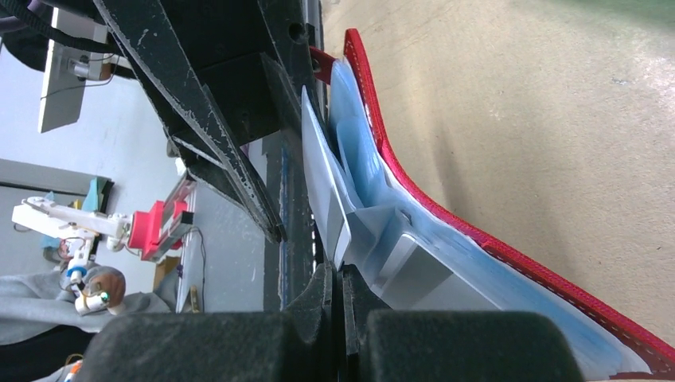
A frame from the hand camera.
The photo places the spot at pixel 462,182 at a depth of 22.5 cm.
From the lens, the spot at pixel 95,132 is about 258.6 cm away.
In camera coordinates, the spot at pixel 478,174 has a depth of 21.7 cm.
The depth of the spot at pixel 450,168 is 23.5 cm.
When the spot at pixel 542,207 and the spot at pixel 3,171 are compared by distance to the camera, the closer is the spot at pixel 542,207.
